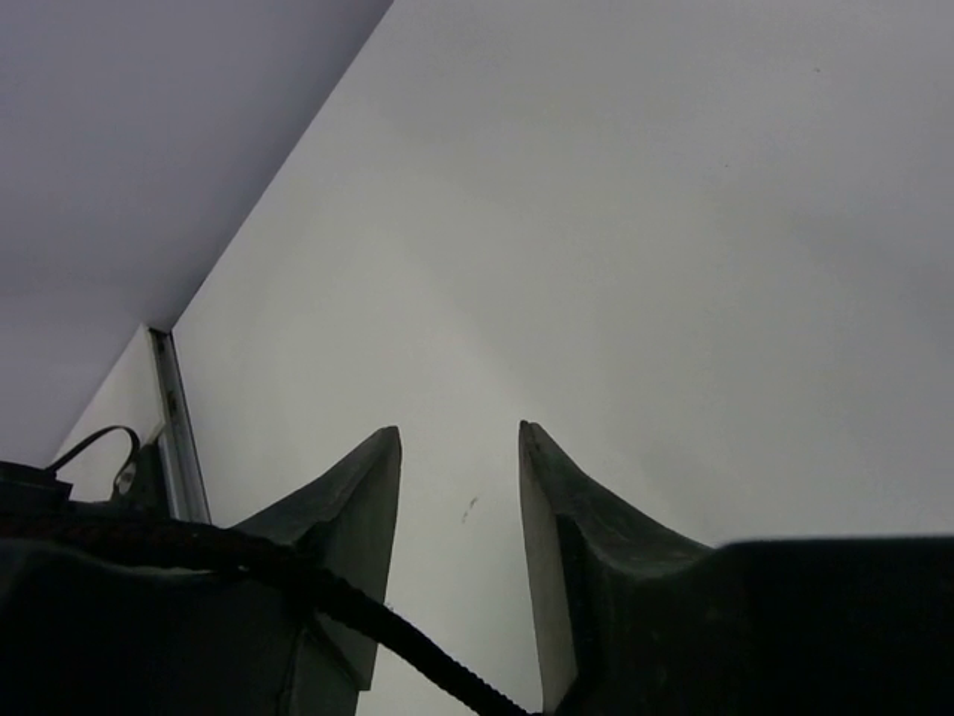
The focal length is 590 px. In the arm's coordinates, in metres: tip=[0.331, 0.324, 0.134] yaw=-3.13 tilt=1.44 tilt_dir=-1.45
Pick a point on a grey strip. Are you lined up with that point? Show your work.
Grey strip: pixel (176, 443)
Spot straight below the gripper: (642, 524)
Offset right in the picture ~ -0.411 m
Offset up in the picture ~ 0.139 m
Picture right, in the arm's axes = (cos(yaw), sin(yaw)) = (cos(-3.13), sin(-3.13)) = (-1.000, -0.012)
Picture up, in the arm's axes = (-sin(yaw), cos(yaw)) = (0.012, -1.000)
Move = offset right * picture right + offset up * picture up = -0.411 * (-1.000, -0.012) + 0.139 * (0.012, -1.000) = (0.413, -0.134) m
Target = tip + move = (0.331, 0.324) + (0.413, -0.134) = (0.744, 0.190) m
Length of the move = sqrt(0.413**2 + (-0.134)**2) = 0.434 m
Lined up (within 0.02 m)? 0.434 >= 0.02, so no
